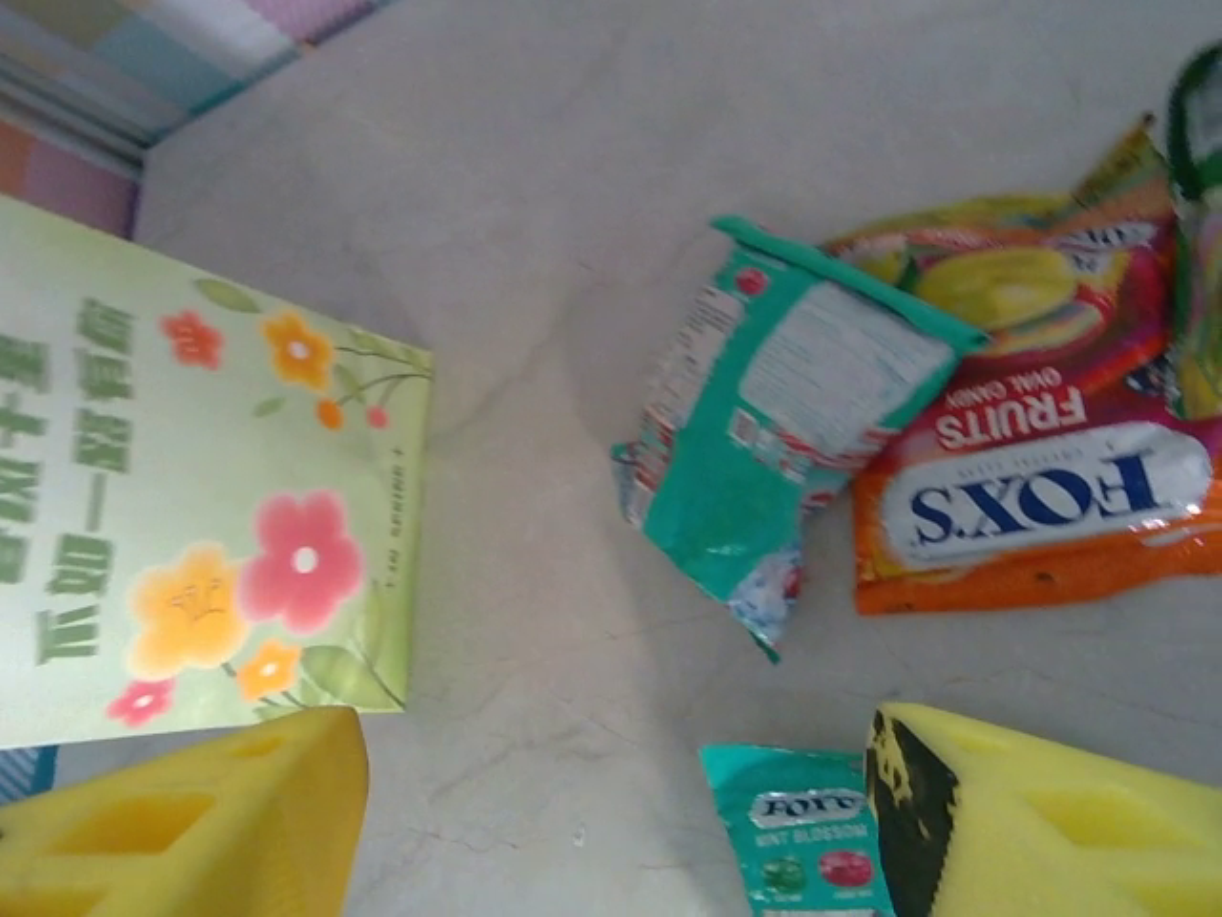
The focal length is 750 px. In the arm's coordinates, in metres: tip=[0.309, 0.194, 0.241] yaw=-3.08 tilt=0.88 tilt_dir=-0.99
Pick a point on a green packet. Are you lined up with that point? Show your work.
Green packet: pixel (1194, 362)
Going straight down, the gripper lands at: (924, 691)
Error right in the picture ≈ 0.094 m
Error up in the picture ≈ 0.097 m
Picture right, in the arm's axes = (cos(yaw), sin(yaw)) = (cos(-3.08), sin(-3.08)) = (-0.998, -0.062)
Picture up, in the arm's axes = (-sin(yaw), cos(yaw)) = (0.062, -0.998)
Move = error right · picture right + error up · picture up = 0.094 · (-0.998, -0.062) + 0.097 · (0.062, -0.998) = (-0.088, -0.103) m
Target = tip + move = (0.309, 0.194) + (-0.088, -0.103) = (0.221, 0.091) m
Length of the move = √((-0.088)² + (-0.103)²) = 0.135 m
Lined up (within 0.02 m)? 0.135 ≥ 0.02, so no
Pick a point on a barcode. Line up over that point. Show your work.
Barcode: pixel (745, 428)
Going straight down, the gripper lands at: (924, 691)
Error right in the picture ≈ -0.044 m
Error up in the picture ≈ 0.097 m
Picture right, in the arm's axes = (cos(yaw), sin(yaw)) = (cos(-3.08), sin(-3.08)) = (-0.998, -0.062)
Picture up, in the arm's axes = (-sin(yaw), cos(yaw)) = (0.062, -0.998)
Move = error right · picture right + error up · picture up = -0.044 · (-0.998, -0.062) + 0.097 · (0.062, -0.998) = (0.050, -0.094) m
Target = tip + move = (0.309, 0.194) + (0.050, -0.094) = (0.359, 0.100) m
Length of the move = √(0.050² + (-0.094)²) = 0.106 m
Lined up before the move (within 0.02 m)? 0.106 ≥ 0.02, so no
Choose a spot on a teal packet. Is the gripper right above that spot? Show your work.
Teal packet: pixel (804, 362)
Going straight down, the gripper lands at: (924, 691)
Error right in the picture ≈ -0.018 m
Error up in the picture ≈ 0.115 m
Picture right, in the arm's axes = (cos(yaw), sin(yaw)) = (cos(-3.08), sin(-3.08)) = (-0.998, -0.062)
Picture up, in the arm's axes = (-sin(yaw), cos(yaw)) = (0.062, -0.998)
Move = error right · picture right + error up · picture up = -0.018 · (-0.998, -0.062) + 0.115 · (0.062, -0.998) = (0.025, -0.114) m
Target = tip + move = (0.309, 0.194) + (0.025, -0.114) = (0.334, 0.080) m
Length of the move = √(0.025² + (-0.114)²) = 0.117 m
Lined up (within 0.02 m)? 0.117 ≥ 0.02, so no
